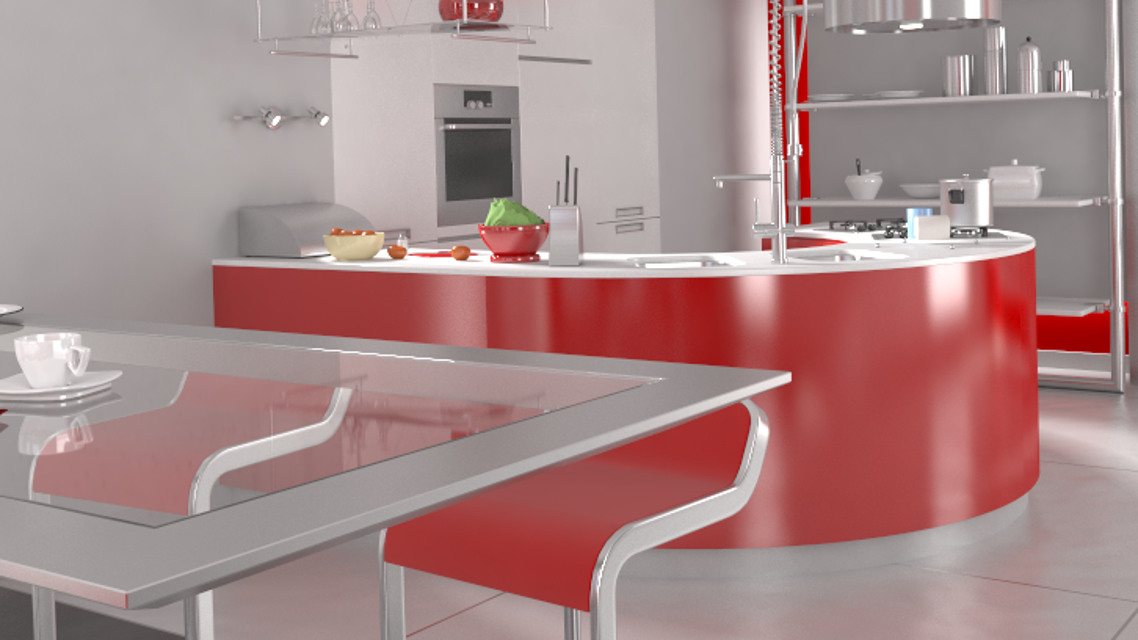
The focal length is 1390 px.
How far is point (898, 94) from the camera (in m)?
7.04
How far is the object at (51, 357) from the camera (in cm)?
137.0
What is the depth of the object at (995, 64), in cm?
680.2
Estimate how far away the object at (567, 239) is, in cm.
418.6
